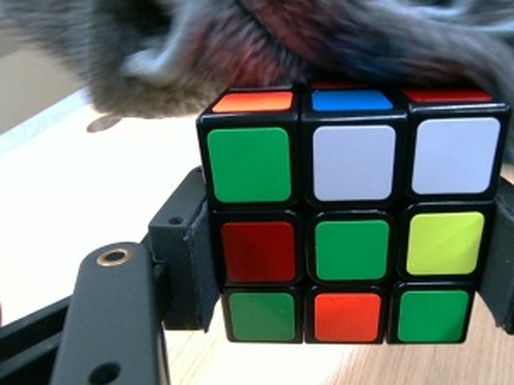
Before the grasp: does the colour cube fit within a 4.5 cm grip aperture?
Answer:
nope
